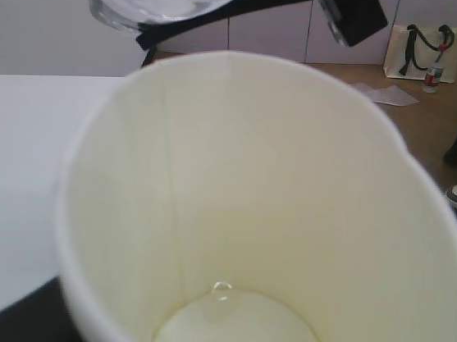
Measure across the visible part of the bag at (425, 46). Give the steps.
True size ≈ 23.7 cm
Edges: (423, 78), (427, 28)
Apparent size = sqrt((427 - 423)^2 + (78 - 28)^2) = 50 px
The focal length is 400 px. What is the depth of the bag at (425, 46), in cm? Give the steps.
Depth = focal length * true size / apparent size = 400 * 23.7 / 50 = 189.6 cm
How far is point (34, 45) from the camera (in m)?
0.917
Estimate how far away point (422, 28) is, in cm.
192.6
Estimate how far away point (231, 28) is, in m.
2.013
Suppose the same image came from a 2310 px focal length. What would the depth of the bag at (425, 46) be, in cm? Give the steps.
Depth = focal length * true size / apparent size = 2310 * 23.7 / 50 = 1094.9 cm
